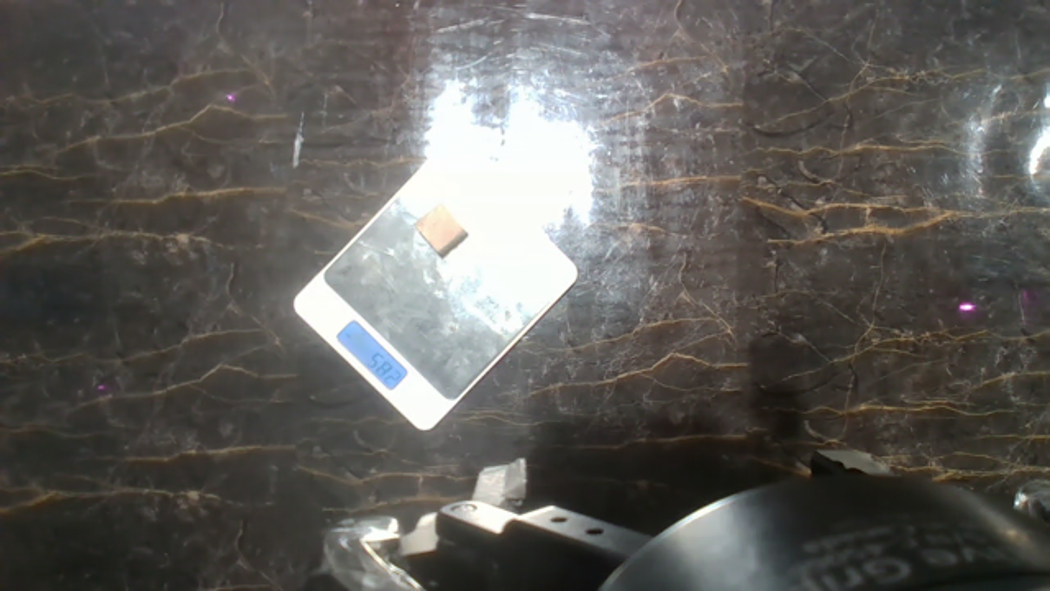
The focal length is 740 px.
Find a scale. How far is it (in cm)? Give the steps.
Pixel: (447, 278)
Edges: (357, 369), (511, 211)
Size in pixels = sqrt((511 - 357)**2 + (369 - 211)**2) = 221 px
Physical size ~ 12.5 cm
Depth = focal length * physical size / size in pixels = 740 * 12.5 / 221 = 41.9 cm
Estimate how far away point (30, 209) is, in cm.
42.4
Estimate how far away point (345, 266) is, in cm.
41.5
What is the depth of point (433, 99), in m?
0.420
